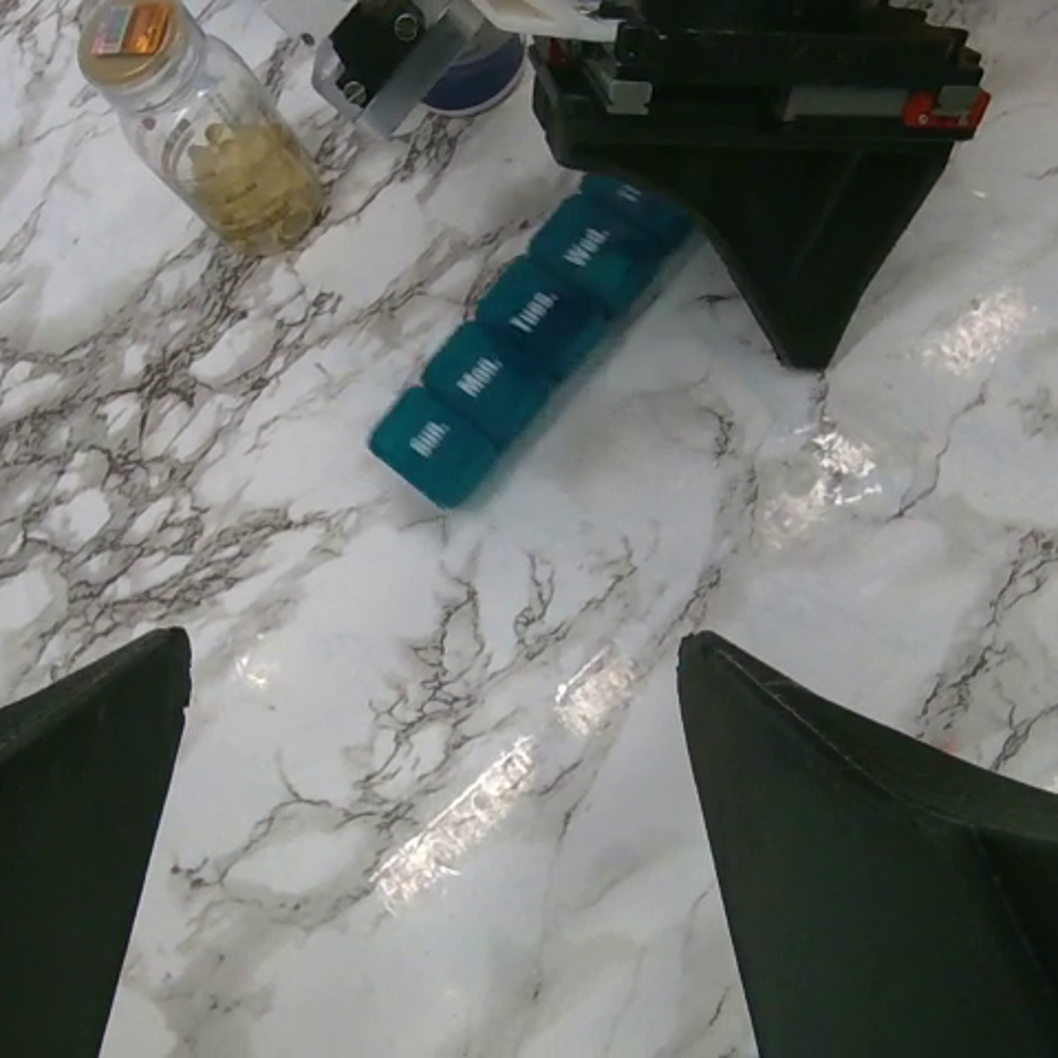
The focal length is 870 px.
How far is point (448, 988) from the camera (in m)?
0.27
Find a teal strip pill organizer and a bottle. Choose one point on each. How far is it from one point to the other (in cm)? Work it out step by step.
Teal strip pill organizer: at (598, 254), depth ≈ 28.4 cm
Bottle: at (201, 120), depth ≈ 29.1 cm
Gap across the image ≈ 14.2 cm
Depth gap = 29.1 − 28.4 = 0.7 cm
Total distance = √(gap across the image² + depth gap²) = √(14.2² + 0.7²) = 14.2 cm
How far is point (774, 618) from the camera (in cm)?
27.1
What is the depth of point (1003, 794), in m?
0.08
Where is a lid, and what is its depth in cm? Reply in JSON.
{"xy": [133, 42], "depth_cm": 27.2}
